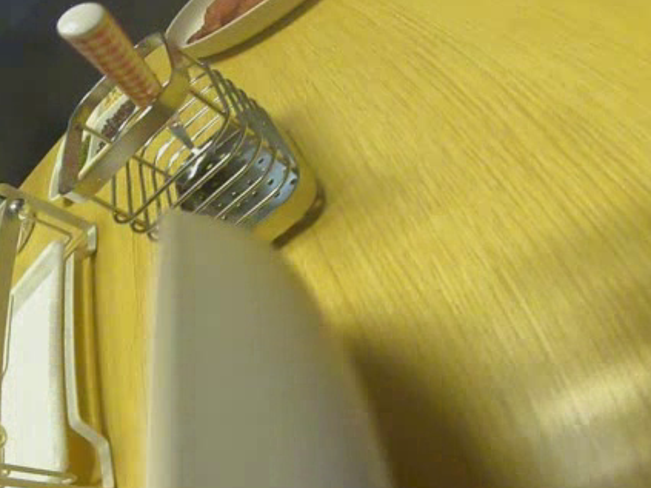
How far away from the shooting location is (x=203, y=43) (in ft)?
1.343

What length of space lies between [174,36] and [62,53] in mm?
253

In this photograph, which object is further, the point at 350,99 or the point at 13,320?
the point at 13,320

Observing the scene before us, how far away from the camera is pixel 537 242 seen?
6.64 inches

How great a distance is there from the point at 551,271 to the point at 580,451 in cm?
6.9

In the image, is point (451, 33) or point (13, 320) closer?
point (451, 33)

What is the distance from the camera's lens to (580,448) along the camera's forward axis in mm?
125

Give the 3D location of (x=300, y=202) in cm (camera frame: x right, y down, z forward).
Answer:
(-1.1, -2.3, 23.5)

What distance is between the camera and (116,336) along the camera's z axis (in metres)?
0.299

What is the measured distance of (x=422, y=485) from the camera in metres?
0.146

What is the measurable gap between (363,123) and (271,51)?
0.196 m

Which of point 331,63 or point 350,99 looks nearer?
point 350,99

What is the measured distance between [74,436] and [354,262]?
8.33 inches

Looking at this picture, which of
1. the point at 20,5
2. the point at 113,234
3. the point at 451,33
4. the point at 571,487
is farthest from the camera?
the point at 20,5

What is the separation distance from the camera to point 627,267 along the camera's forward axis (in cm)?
14.5

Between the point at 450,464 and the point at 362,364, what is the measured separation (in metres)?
0.057

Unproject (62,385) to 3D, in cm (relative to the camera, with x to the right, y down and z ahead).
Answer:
(-16.9, 9.8, 28.0)

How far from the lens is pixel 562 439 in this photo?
0.425 ft

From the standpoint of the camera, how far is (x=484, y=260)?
0.584 ft

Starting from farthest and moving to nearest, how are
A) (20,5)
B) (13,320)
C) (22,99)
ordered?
(22,99)
(20,5)
(13,320)

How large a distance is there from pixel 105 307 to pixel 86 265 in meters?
0.074

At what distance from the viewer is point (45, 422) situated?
0.282 meters

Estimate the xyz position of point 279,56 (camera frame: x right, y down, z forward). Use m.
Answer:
(-0.033, -0.179, 0.388)
